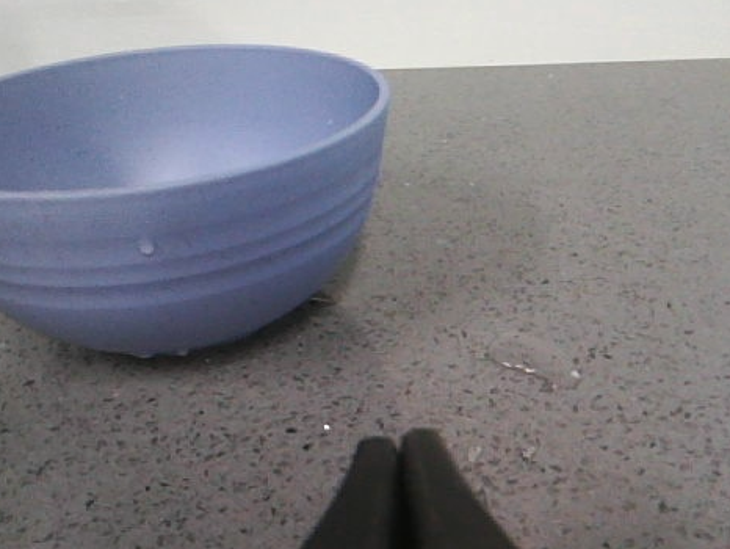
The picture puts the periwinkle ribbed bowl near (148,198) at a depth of 7.2 inches.
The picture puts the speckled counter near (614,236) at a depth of 12.1 inches.
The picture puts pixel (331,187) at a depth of 8.3 inches.
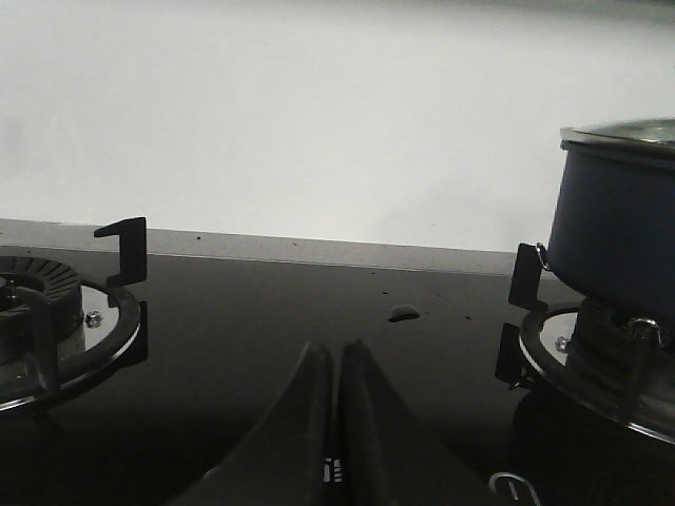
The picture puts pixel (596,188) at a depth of 11.3 inches.
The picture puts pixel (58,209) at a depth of 22.1 inches.
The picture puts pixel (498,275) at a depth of 19.9 inches.
